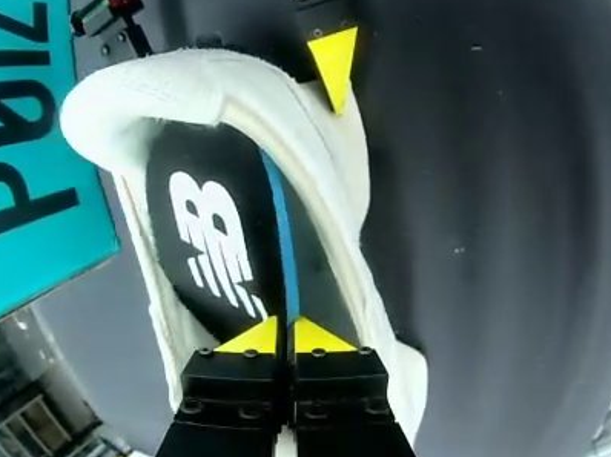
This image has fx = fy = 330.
[request] Can you see whether pixel <366, 106> or pixel <264, 419> is farther from the camera?
[reply] I think pixel <366, 106>.
[request] For this image, determine the depth of pixel <481, 78>. Use metres. Round it.
[reply] 0.13 m.
[request] pixel <430, 304> vs pixel <180, 295>, which is further away
[reply] Pixel <430, 304> is further.
[request] Give the 3D distance separating pixel <542, 261> and pixel <180, 295>. Use metres. Round it.
[reply] About 0.19 m apart.
[request] Range to pixel <37, 40>, in metres? Round it.
[reply] Approximately 0.16 m.
[request] Straight-line distance, pixel <430, 304> to pixel <264, 419>, in metres? Round it.
[reply] ~0.13 m
